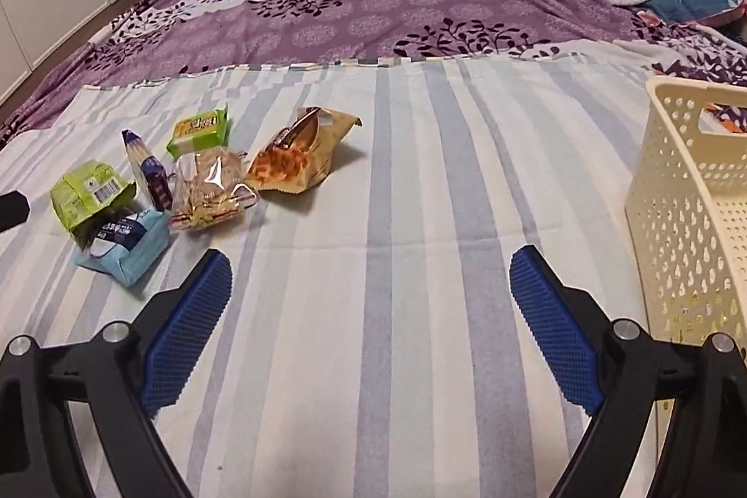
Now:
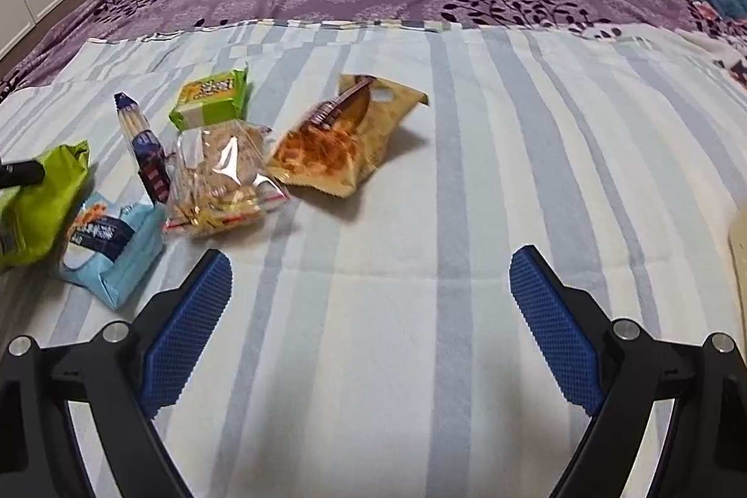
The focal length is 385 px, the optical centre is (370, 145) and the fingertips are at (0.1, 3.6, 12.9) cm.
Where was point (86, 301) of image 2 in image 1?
[108, 283]
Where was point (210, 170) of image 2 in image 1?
[202, 181]
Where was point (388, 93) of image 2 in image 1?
[329, 119]
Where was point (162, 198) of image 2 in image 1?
[166, 206]
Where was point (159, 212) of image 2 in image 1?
[165, 218]
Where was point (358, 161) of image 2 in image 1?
[308, 169]
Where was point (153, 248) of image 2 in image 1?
[161, 242]
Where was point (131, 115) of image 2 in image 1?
[137, 146]
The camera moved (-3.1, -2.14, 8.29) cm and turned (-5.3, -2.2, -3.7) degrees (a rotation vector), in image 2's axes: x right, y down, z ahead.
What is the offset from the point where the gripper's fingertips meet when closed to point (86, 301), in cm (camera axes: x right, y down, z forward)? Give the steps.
In image 1: (108, 283)
Lens distortion: too large to triangulate
Depth ≈ 19.1 cm
Right of the camera ≈ -19.3 cm
Down from the camera ≈ 10.6 cm
Offset = (right, down, depth) − fingertips = (-19.3, 10.6, 19.1) − (0.1, 3.6, 12.9) = (-19.4, 7.0, 6.2) cm
Would closing now pinch that exact spot? no
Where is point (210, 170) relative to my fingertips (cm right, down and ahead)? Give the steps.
In image 1: (202, 181)
Lens distortion: small
Corrected for the turn = (202, 181) rotated by (5.3, 2.2, 3.7) degrees = (219, 135)
Parallax in y = 135 − 170 = -35 px
Pixels from centre = 135 − 145 = -10 px
Depth = (focal length × move down − pixels from centre × move ahead) ÷ parallax = (385 × (-2.14) − (-10) × 8.29) ÷ (-35) = (-823.9 − (-82.9)) ÷ (-35) = -741 ÷ (-35) = 21.2 cm
Right of the camera ≈ -9.4 cm
Down from the camera ≈ 1.5 cm
Offset = (right, down, depth) − fingertips = (-9.4, 1.5, 21.2) − (0.1, 3.6, 12.9) = (-9.5, -2.1, 8.3) cm
Would closing now pinch that exact spot? no
